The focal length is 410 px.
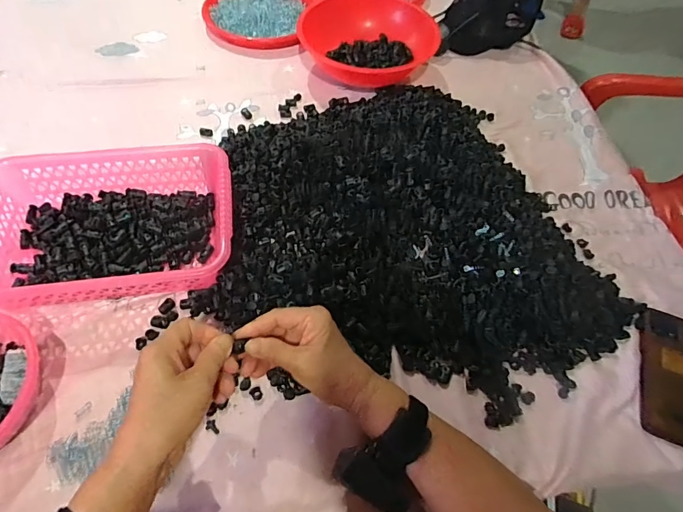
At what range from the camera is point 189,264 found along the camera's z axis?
530 millimetres

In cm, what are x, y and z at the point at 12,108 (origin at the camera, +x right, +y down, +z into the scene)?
(-56.2, -25.2, 68.5)

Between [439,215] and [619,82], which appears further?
[619,82]

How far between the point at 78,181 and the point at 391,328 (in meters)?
0.464

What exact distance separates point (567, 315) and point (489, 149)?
295 millimetres

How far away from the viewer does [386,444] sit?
1.230ft

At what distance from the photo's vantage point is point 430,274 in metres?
0.540

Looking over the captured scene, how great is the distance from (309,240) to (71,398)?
0.331 meters

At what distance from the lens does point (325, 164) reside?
568mm

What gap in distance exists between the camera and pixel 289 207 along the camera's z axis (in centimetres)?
57.5

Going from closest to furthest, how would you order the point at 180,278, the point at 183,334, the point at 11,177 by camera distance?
1. the point at 183,334
2. the point at 180,278
3. the point at 11,177

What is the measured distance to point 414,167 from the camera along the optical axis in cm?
59.4

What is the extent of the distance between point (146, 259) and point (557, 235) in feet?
1.750

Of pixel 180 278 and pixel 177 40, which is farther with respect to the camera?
pixel 177 40

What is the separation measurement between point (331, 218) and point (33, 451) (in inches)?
16.56

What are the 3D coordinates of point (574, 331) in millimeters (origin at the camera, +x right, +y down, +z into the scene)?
(274, 90, 500)

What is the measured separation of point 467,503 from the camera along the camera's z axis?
1.151 feet

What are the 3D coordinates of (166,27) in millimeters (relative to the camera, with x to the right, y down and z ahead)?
(-365, -473, 857)

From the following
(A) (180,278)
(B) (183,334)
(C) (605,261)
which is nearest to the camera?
(B) (183,334)

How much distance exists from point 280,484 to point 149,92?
68.2cm

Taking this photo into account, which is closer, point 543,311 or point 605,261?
point 543,311

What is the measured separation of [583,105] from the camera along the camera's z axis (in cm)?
78.2

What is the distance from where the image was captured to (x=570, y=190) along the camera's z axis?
2.204 ft
